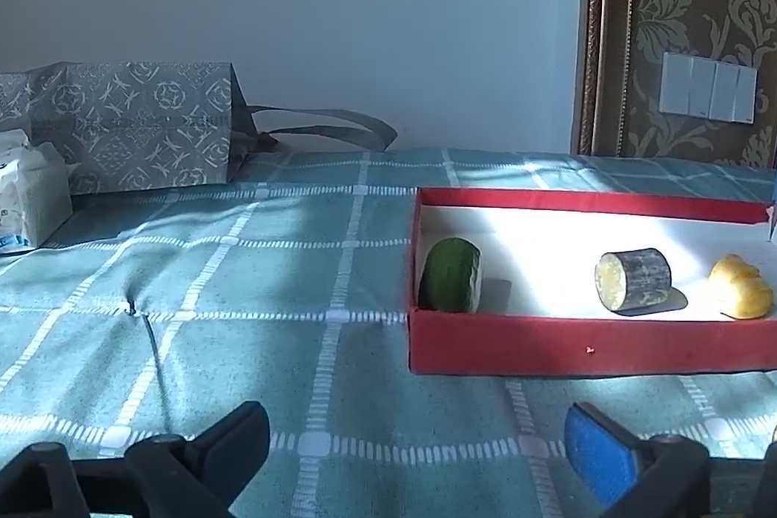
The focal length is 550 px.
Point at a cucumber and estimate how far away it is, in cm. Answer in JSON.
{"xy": [449, 284], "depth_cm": 27.9}
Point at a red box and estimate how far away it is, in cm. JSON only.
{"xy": [536, 237], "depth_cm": 39.3}
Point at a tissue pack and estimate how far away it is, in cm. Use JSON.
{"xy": [4, 204], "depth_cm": 34.6}
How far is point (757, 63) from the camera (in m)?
0.69
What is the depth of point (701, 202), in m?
0.41
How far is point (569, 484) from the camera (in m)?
0.20
